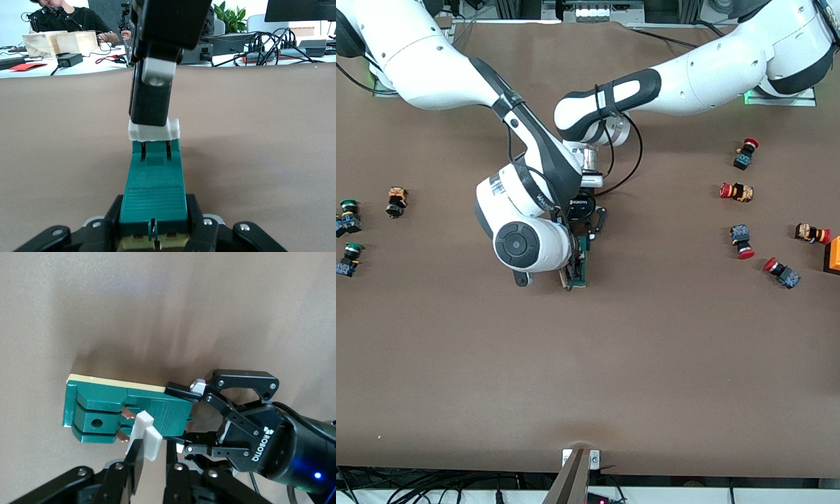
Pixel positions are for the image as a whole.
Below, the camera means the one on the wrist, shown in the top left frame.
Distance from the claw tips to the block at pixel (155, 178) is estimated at 3 cm.
